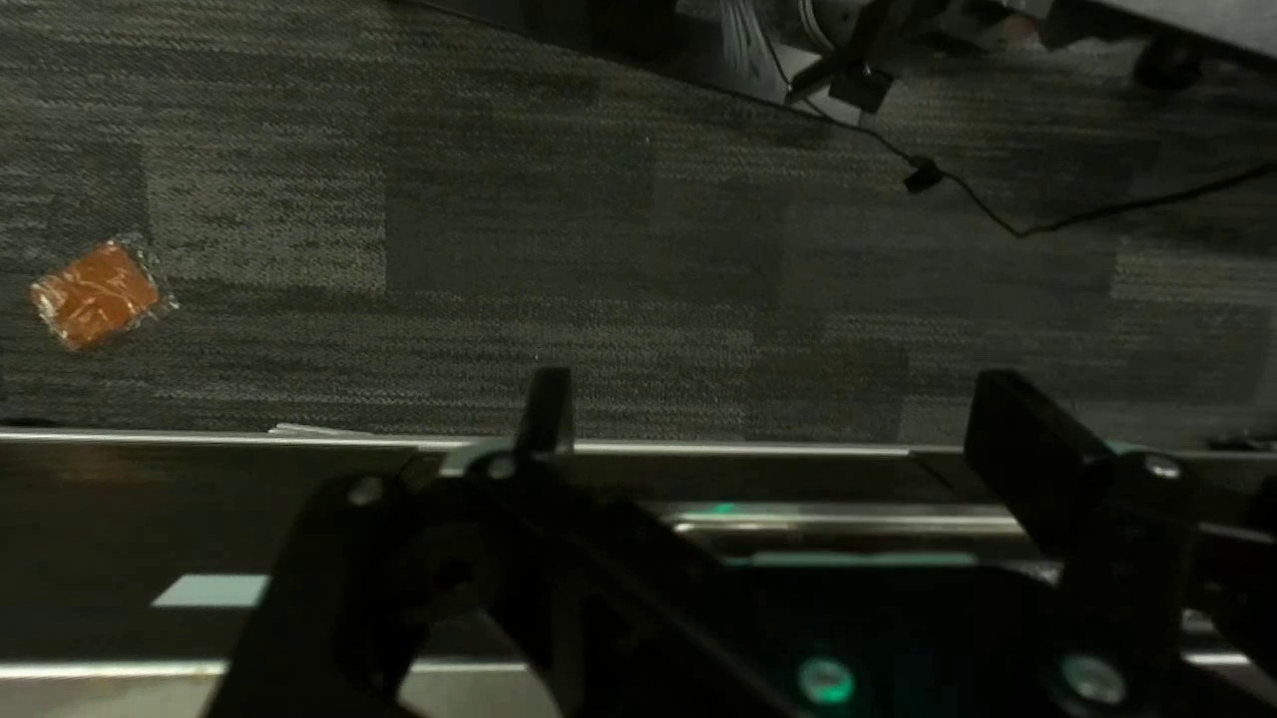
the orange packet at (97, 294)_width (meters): 0.10
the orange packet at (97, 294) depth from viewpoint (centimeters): 88
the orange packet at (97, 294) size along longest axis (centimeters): 15
